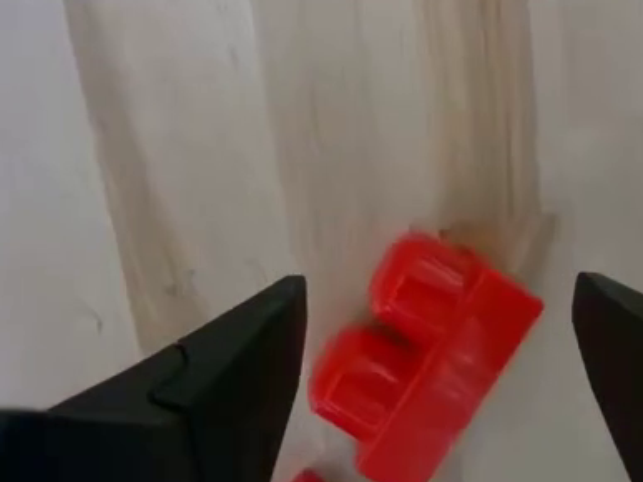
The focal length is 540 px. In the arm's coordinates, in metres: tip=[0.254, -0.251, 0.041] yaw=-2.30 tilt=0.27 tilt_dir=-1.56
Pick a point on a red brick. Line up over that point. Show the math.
Red brick: at (426, 358)
Going straight down, the gripper lands at: (413, 256)
Gap right in the picture: about 0.002 m
Gap up in the picture: about -0.026 m
Picture right, in the arm's axes = (cos(yaw), sin(yaw)) = (cos(-2.30), sin(-2.30)) = (-0.666, -0.746)
Picture up, in the arm's axes = (-sin(yaw), cos(yaw)) = (0.746, -0.666)
Move = gap right * picture right + gap up * picture up = 0.002 * (-0.666, -0.746) + (-0.026) * (0.746, -0.666) = (-0.021, 0.016) m
New position = tip + move = (0.254, -0.251) + (-0.021, 0.016) = (0.233, -0.235) m
Length of the move = sqrt((-0.021)^2 + 0.016^2) = 0.026 m
Lined up already (within 0.02 m)? 0.026 >= 0.02, so no
